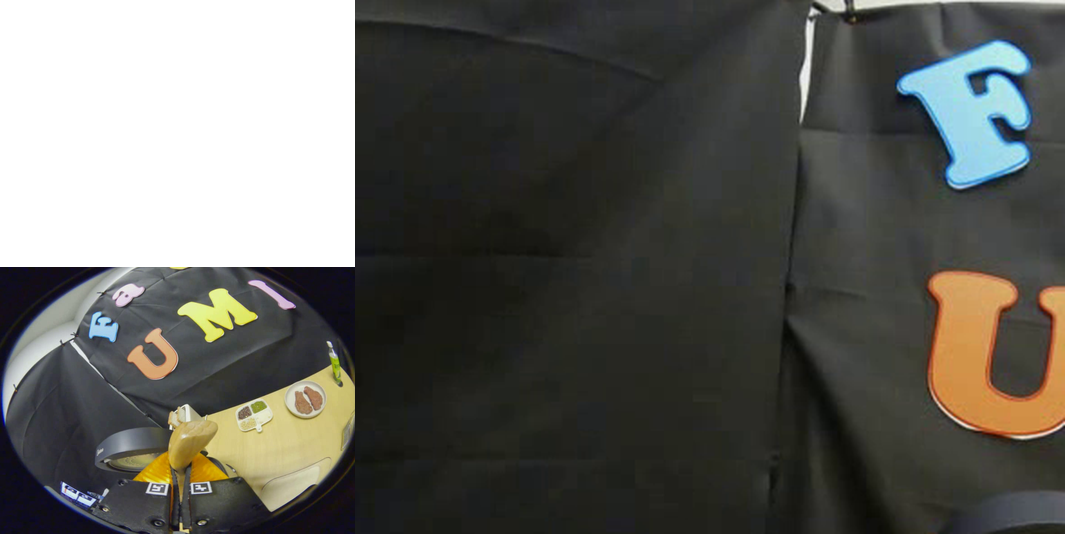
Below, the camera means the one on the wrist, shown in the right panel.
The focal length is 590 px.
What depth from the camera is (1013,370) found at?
84.2 centimetres

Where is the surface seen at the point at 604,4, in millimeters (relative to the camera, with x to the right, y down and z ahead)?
(-172, -505, 857)

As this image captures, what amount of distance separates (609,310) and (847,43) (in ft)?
2.750

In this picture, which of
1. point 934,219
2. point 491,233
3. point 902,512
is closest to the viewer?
point 491,233

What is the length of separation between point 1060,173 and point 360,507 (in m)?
1.215

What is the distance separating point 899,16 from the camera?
110.8 cm

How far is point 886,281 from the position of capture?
1.003m

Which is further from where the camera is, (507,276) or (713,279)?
(713,279)

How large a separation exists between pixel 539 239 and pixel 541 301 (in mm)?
98

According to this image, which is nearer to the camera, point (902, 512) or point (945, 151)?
point (902, 512)

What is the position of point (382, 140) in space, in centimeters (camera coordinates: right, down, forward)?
(-40.9, -21.4, 64.5)

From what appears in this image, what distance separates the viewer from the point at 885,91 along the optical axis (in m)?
1.100

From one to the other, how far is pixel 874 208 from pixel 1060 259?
1.160ft

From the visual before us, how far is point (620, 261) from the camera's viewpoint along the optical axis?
0.864 metres

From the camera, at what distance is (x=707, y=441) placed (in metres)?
0.934

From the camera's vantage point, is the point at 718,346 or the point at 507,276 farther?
the point at 718,346

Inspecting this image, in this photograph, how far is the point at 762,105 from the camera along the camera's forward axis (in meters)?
1.073

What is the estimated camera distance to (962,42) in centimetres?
101.6

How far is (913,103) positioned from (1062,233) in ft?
1.323

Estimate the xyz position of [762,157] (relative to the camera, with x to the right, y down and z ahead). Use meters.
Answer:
(0.093, -0.233, 1.061)

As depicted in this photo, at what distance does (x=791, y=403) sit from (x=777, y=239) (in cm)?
34.8

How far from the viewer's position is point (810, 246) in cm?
108.2

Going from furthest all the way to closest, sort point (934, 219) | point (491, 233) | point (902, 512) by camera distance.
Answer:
point (934, 219) > point (902, 512) > point (491, 233)
